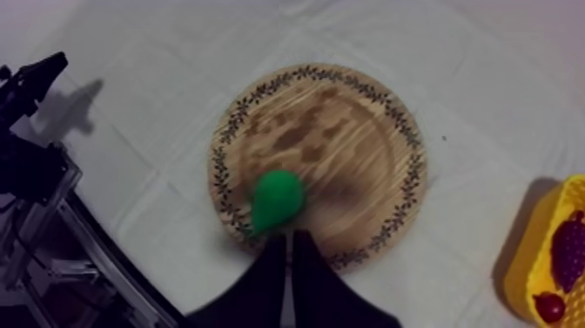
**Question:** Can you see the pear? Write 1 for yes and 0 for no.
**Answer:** 1

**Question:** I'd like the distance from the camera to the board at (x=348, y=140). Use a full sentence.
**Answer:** The image puts the board at (x=348, y=140) at a depth of 473 mm.

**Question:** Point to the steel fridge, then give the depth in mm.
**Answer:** The camera can't see the steel fridge from here.

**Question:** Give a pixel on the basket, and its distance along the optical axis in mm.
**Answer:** (x=522, y=263), 366 mm

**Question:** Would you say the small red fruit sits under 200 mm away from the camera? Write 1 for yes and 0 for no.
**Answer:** 0

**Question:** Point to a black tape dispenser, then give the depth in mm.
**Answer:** I can't spot any black tape dispenser.

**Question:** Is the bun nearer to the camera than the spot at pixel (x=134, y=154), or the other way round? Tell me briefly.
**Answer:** No bun in view, so I can't say.

